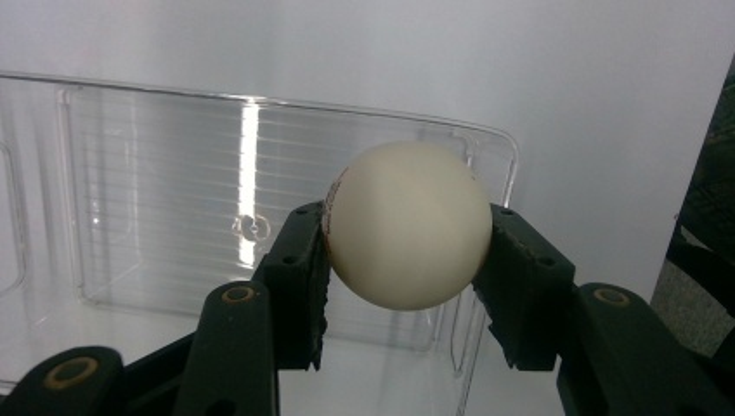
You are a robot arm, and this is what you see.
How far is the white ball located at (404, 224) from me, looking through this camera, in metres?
About 0.069 m.
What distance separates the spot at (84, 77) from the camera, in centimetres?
Its depth is about 22.8 cm.
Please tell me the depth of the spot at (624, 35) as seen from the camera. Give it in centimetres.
It's about 20.3 cm away.
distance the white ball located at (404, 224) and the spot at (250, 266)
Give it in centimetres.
They're about 20.6 cm apart.
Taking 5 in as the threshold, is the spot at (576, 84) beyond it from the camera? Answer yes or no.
yes
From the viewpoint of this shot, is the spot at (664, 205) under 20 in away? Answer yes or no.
yes
